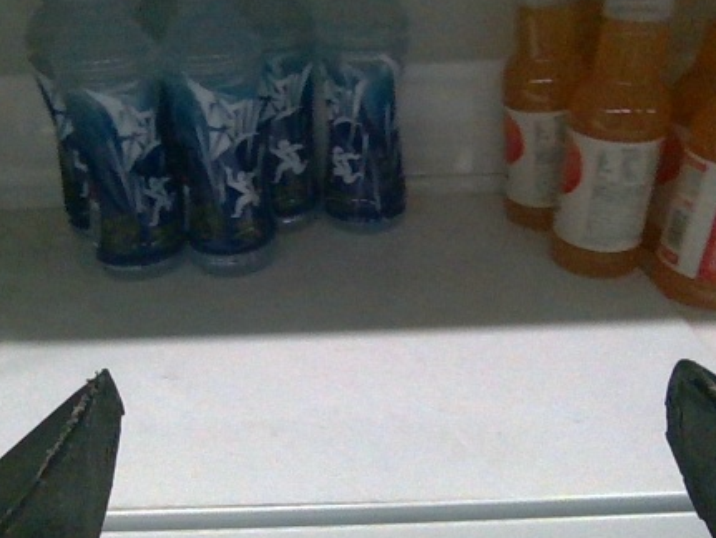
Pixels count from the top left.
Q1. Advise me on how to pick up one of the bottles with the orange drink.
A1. Grip its body firmly and keep it upright.

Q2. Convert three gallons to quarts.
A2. 12 quarts

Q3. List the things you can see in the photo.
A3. There are blue-labelled bottles, bottles of orange liquid with white labels, a white shelf and two dark gripper fingers.

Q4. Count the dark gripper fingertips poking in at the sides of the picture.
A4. There are two, one on each side.

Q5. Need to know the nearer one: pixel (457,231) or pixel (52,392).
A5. Pixel (52,392)

